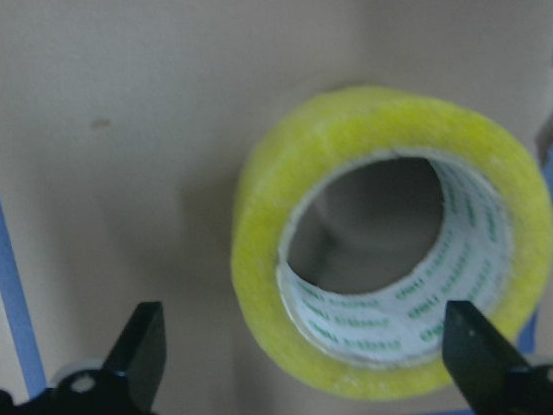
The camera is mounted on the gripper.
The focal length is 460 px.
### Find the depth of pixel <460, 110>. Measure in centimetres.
14.6cm

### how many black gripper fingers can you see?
two of them

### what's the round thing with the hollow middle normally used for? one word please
sticking

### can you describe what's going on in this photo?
a roll of yellowish tape is sitting on a plain grayish surface, with green print repeated around the inside of its white core. two black gripper fingers poke in from the bottom, one on each side. there are also some blue strips near the edges, and the picture is a bit blurry.

